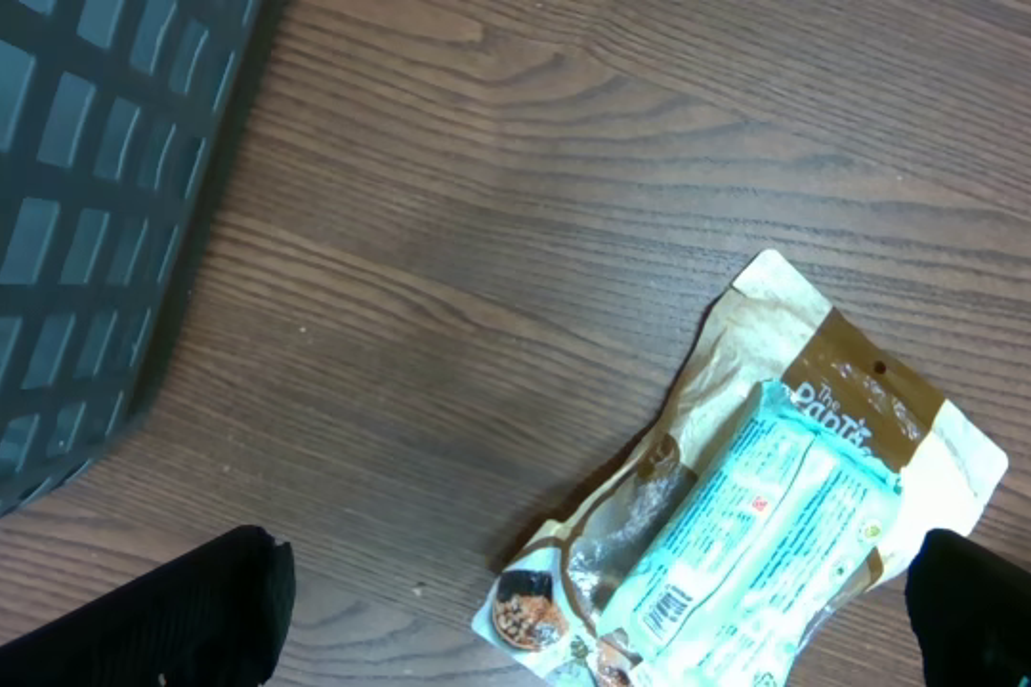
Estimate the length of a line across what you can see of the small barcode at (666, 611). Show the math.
Real size: about 2.1 cm
Edge pixels: (653, 632), (681, 591)
Apparent size = sqrt((681 - 653)^2 + (632 - 591)^2) = 50 px
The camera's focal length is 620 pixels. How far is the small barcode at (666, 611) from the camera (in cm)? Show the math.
Depth = focal length * real size / apparent size = 620 * 2.1 / 50 = 26.0 cm
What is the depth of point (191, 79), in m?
0.23
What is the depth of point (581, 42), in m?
0.29
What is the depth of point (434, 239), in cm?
29.6
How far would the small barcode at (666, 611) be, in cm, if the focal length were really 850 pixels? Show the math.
Depth = focal length * real size / apparent size = 850 * 2.1 / 50 = 35.7 cm
